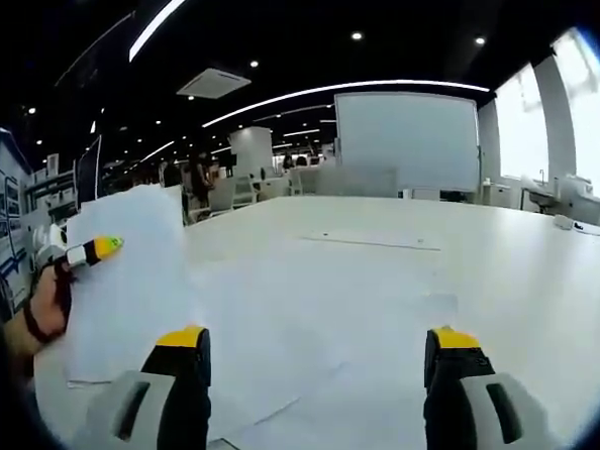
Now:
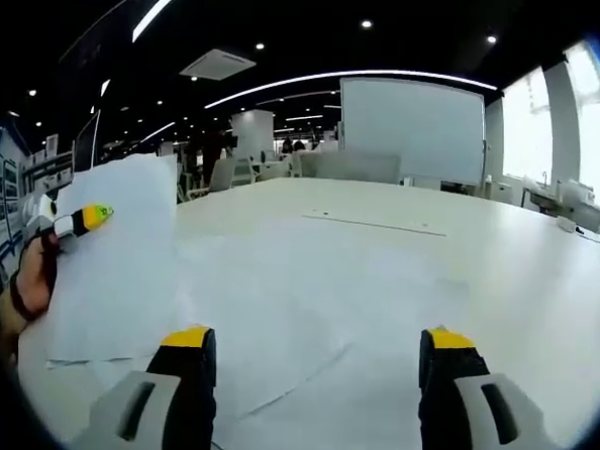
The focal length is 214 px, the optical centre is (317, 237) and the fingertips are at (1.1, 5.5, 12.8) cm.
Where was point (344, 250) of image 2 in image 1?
[344, 271]
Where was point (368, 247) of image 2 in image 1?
[366, 266]
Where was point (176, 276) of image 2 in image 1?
[184, 301]
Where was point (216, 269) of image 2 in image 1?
[224, 294]
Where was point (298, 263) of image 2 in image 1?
[300, 286]
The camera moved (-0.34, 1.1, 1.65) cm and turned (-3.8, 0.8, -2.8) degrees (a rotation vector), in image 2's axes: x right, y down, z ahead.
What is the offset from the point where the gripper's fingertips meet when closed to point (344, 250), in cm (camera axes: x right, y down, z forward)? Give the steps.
Same point in image 1: (344, 271)
Lens distortion: small
With the camera's turn undone = (344, 271) rotated by (3.8, -0.8, 2.8) degrees = (339, 258)
Parallax in y = 258 - 250 = 8 px, too small to triangulate
Depth ≈ 28.2 cm
Right of the camera = (x - centre x) * depth / focal length = (344 - 317) * 28.2 / 214 = 3.6 cm
Down from the camera = (y - centre y) * depth / focal length = (250 - 237) * 28.2 / 214 = 1.7 cm
From the fingertips = (right, down, depth) - fingertips = (3.6, 1.7, 28.2) - (1.1, 5.5, 12.8) = (2.5, -3.8, 15.4) cm
Would the fingertips close on that exact spot? no
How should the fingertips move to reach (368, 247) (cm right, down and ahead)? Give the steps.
Same point in image 1: (366, 266)
Lens distortion: small
With the camera's turn undone = (366, 266) rotated by (3.8, -0.8, 2.8) degrees = (361, 254)
Parallax in x = 361 - 368 = -7 px, too small to triangulate
Depth ≈ 29.2 cm
Right of the camera ≈ 7.1 cm
Down from the camera ≈ 1.5 cm
From the fingertips = (right, down, depth) - fingertips = (7.1, 1.5, 29.2) - (1.1, 5.5, 12.8) = (6.0, -4.0, 16.4) cm
Would the fingertips close on that exact spot? no
